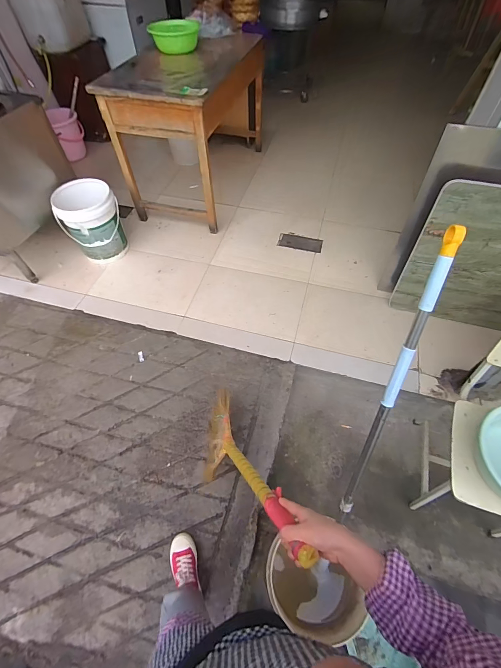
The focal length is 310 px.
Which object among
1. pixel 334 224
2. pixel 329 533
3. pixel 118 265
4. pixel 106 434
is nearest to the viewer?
pixel 329 533

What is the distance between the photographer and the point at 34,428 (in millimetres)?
1483

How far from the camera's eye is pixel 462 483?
109.3 cm

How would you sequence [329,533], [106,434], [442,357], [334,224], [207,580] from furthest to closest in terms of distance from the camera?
1. [334,224]
2. [442,357]
3. [106,434]
4. [207,580]
5. [329,533]

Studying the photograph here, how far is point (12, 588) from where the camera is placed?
1271mm

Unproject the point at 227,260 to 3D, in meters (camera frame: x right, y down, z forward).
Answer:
(-0.144, -0.453, 1.925)

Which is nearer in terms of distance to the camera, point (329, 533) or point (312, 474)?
point (329, 533)

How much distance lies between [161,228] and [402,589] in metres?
2.143

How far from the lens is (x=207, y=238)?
2053 mm

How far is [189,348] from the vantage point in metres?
1.593

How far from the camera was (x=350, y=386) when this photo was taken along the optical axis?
5.250ft

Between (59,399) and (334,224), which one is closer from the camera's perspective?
(59,399)

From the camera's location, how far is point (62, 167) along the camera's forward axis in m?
1.817

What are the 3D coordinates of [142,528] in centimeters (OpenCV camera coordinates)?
(-45.4, 82.0, 131.9)

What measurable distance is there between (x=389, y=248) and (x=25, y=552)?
7.545 ft

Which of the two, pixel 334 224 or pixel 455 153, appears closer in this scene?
pixel 455 153

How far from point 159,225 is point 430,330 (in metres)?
1.779

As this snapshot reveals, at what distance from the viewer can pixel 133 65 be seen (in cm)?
170.6

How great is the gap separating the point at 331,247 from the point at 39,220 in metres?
1.788

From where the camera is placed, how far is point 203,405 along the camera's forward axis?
4.862 feet

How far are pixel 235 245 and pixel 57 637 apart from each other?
6.612ft

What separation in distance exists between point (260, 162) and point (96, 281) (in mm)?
1663

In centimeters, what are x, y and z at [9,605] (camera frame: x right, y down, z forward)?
(-96.2, 108.3, 124.7)
